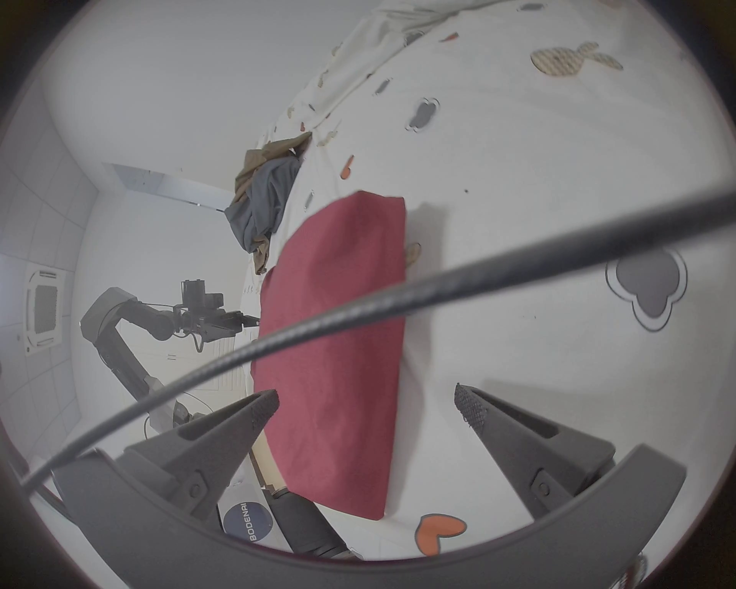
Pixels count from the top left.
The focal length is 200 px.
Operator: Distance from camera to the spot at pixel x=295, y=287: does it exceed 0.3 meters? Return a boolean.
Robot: false
